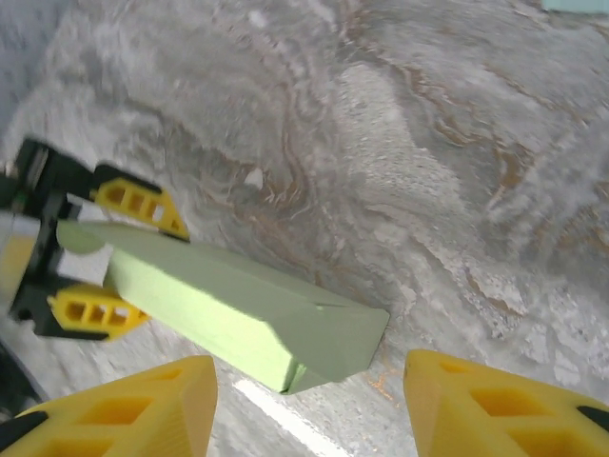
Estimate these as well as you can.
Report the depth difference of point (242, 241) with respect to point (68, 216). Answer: Approximately 3.3 inches.
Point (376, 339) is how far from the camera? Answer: Approximately 9.3 inches.
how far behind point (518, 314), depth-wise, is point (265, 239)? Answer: Approximately 3.8 inches.
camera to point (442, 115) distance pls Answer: Approximately 10.4 inches.
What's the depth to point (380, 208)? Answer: Approximately 10.6 inches.
